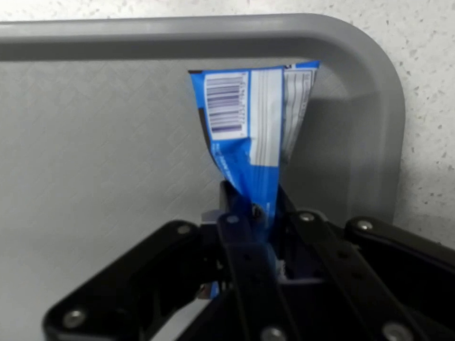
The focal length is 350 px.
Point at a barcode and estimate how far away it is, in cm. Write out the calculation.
Pixel: (225, 84)
Opposite edges: (226, 73), (228, 139)
Size in pixels = √((228 − 226)² + (139 − 73)²) = 66 px
Actual size ≈ 2.6 cm
Distance = focal length × actual size / size in pixels = 350 × 2.6 / 66 = 13.8 cm
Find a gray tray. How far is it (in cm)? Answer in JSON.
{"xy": [50, 157], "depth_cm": 22.4}
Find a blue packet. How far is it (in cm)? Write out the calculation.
Pixel: (252, 100)
Opposite edges: (254, 69), (267, 237)
Size in pixels = √((267 − 254)² + (237 − 69)²) = 169 px
Actual size ≈ 6.8 cm
Distance = focal length × actual size / size in pixels = 350 × 6.8 / 169 = 14.1 cm
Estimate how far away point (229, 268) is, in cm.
9.2
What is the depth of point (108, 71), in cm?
20.9
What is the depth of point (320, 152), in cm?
20.5
